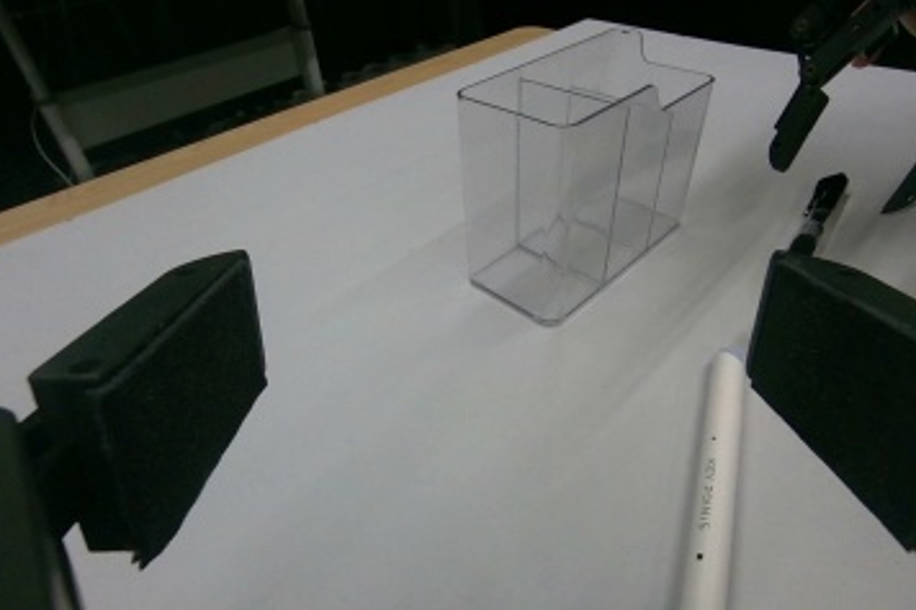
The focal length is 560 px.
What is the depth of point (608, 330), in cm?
27.0
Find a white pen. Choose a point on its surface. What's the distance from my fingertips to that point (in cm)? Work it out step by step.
Where the fingertips would meet: pixel (515, 311), depth ≈ 11.2 cm
White pen: pixel (706, 564), depth ≈ 17.2 cm
Forward = object depth − fingertip depth = 17.2 − 11.2 = 6.0 cm
Right of the fingertips ≈ 6.5 cm
Down from the fingertips ≈ 8.0 cm
Total distance = √(forward² + right² + down²) = √(6.0² + 6.5² + 8.0²) = 11.9 cm
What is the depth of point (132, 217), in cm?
37.9
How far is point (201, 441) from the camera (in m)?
0.076
